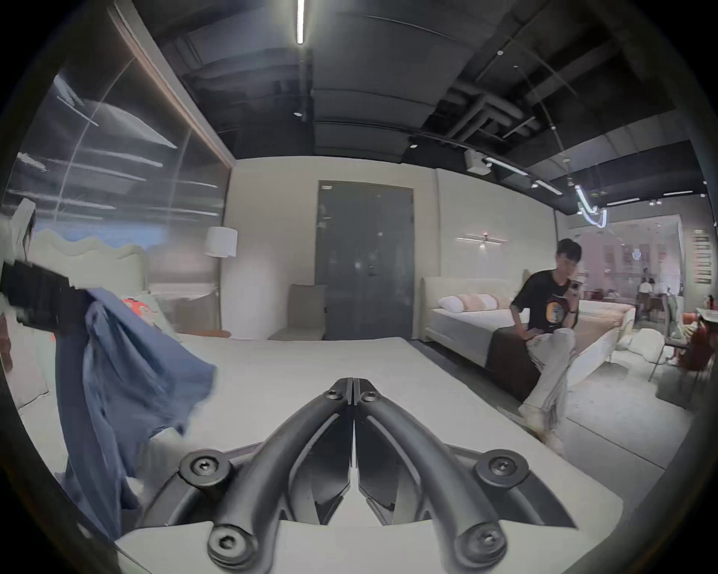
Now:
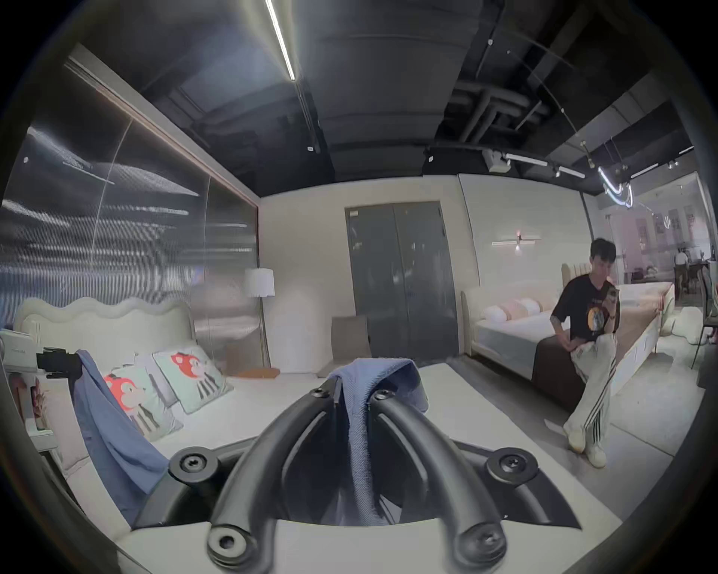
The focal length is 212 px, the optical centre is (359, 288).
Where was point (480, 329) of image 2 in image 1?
[437, 316]
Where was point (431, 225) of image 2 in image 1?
[401, 211]
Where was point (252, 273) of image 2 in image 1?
[216, 231]
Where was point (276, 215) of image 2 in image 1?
[249, 179]
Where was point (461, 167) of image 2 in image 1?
[441, 162]
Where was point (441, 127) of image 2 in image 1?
[430, 120]
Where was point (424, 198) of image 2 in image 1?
[399, 184]
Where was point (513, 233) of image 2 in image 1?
[480, 232]
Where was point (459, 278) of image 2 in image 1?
[421, 266]
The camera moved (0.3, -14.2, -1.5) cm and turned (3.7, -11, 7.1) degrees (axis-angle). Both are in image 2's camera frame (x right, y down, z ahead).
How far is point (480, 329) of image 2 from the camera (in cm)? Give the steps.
Match in image 1: (437, 316)
Lens distortion: too large to triangulate
Estimated depth: about 240.6 cm
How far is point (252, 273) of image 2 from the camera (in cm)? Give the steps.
Match in image 1: (216, 231)
Lens distortion: too large to triangulate
Estimated depth: about 214.9 cm
